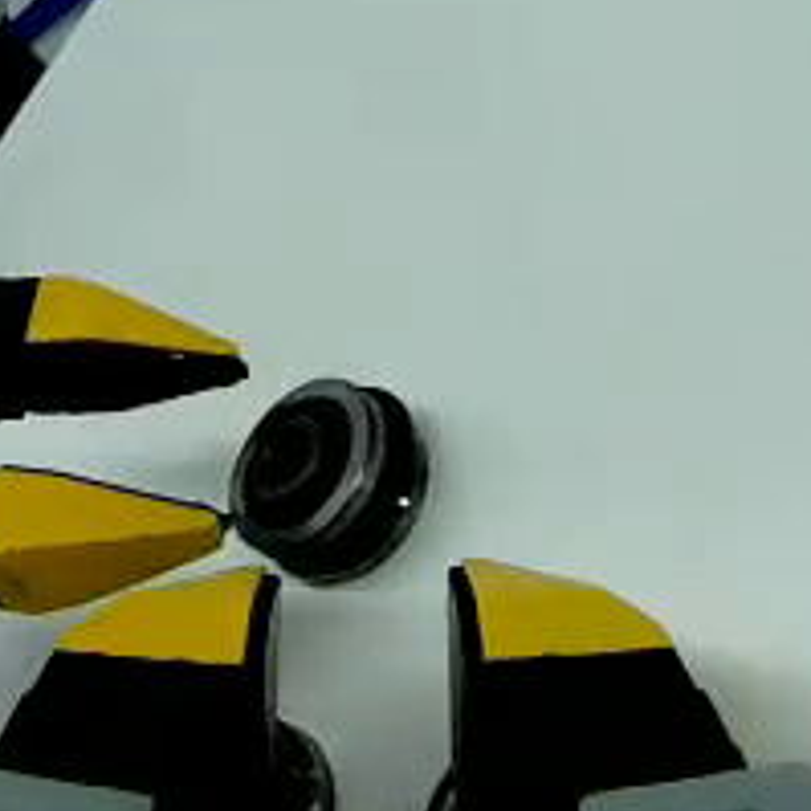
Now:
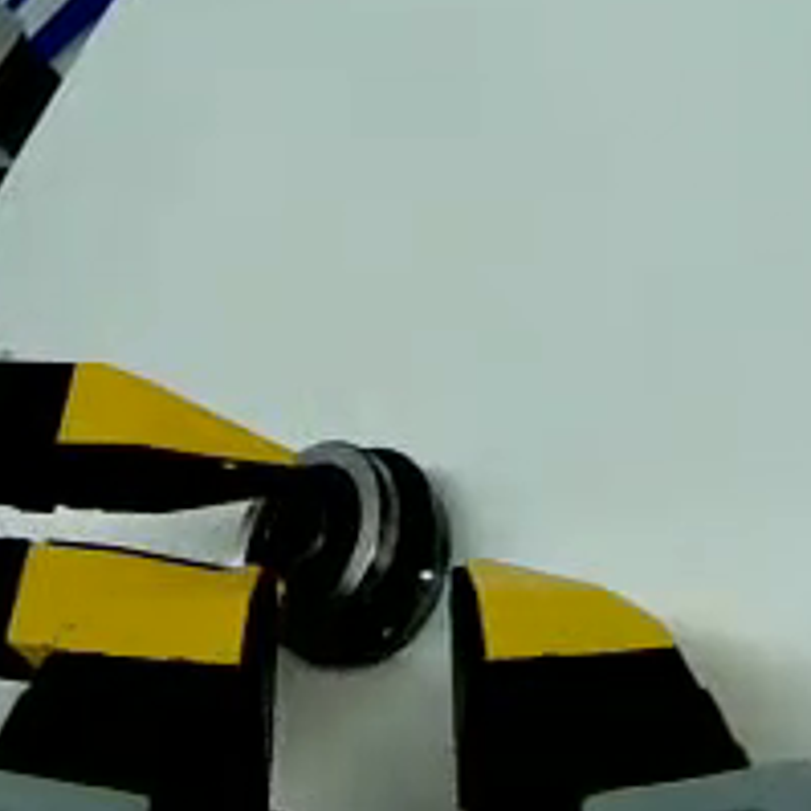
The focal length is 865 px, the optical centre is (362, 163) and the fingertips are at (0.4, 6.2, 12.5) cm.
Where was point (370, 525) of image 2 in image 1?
[358, 453]
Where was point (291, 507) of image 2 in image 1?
[282, 452]
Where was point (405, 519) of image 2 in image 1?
[390, 447]
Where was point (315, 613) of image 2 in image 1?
[313, 533]
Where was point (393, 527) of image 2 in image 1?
[378, 455]
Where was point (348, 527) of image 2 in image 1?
[337, 456]
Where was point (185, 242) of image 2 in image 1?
[182, 211]
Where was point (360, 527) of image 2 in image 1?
[349, 455]
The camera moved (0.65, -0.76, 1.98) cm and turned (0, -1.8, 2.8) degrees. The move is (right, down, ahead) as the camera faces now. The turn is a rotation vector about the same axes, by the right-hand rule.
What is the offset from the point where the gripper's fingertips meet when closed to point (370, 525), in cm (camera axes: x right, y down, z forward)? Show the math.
Match in image 1: (358, 453)
Lens distortion: too large to triangulate
Estimated depth ≈ 14.0 cm
Right of the camera ≈ 0.1 cm
Down from the camera ≈ 6.2 cm
Offset = (right, down, depth) - fingertips = (0.1, 6.2, 14.0) - (0.4, 6.2, 12.5) = (-0.3, 0.0, 1.5) cm
Between the fingers? maybe
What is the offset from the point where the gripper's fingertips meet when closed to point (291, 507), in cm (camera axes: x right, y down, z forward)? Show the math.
Match in image 1: (282, 452)
Lens distortion: too large to triangulate
Estimated depth ≈ 15.2 cm
Right of the camera ≈ -1.3 cm
Down from the camera ≈ 6.4 cm
Offset = (right, down, depth) - fingertips = (-1.3, 6.4, 15.2) - (0.4, 6.2, 12.5) = (-1.7, 0.2, 2.7) cm
Between the fingers? no
